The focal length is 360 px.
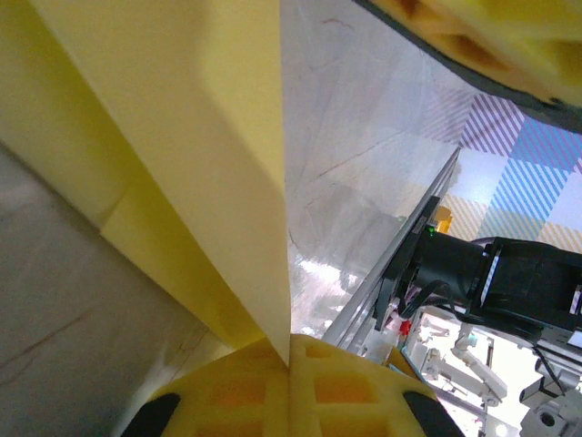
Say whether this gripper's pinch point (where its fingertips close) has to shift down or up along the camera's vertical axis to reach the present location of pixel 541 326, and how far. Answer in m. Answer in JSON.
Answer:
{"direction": "down", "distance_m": 0.052}

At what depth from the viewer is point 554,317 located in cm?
28.3

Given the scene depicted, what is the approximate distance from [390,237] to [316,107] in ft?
0.62

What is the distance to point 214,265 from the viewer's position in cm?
5.8

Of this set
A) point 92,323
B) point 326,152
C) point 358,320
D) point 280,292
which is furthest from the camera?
point 358,320

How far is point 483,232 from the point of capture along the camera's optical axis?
64.1 centimetres

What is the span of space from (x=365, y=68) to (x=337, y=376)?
8.2cm

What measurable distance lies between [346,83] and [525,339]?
30.8 cm

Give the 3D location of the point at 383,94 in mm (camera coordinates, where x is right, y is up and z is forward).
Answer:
(35, 44, 126)

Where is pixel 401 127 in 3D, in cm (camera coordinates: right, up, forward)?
(5.5, 4.3, 16.8)

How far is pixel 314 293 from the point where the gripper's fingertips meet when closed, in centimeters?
4.3

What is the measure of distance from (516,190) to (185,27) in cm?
67.6

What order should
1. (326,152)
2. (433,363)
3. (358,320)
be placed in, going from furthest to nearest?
(433,363), (358,320), (326,152)

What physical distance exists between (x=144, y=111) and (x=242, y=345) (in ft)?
0.20

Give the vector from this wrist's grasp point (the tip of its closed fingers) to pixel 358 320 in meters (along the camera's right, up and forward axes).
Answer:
(0.052, -0.039, 0.168)

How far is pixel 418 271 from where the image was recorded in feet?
1.15

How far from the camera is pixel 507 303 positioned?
300 mm

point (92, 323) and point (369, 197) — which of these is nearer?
point (92, 323)

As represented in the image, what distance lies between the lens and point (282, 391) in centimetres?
6.5

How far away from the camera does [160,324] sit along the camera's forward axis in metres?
0.06

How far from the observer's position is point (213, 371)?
0.236ft

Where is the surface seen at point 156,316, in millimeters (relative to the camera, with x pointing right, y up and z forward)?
(-21, -16, 59)

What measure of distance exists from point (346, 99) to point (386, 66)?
0.105 ft

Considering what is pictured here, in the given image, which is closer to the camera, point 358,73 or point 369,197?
point 358,73

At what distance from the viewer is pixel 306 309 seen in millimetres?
133

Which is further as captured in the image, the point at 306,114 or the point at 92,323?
the point at 306,114

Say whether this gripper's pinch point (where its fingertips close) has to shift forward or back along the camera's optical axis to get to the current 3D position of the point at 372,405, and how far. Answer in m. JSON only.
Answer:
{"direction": "back", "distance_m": 0.033}
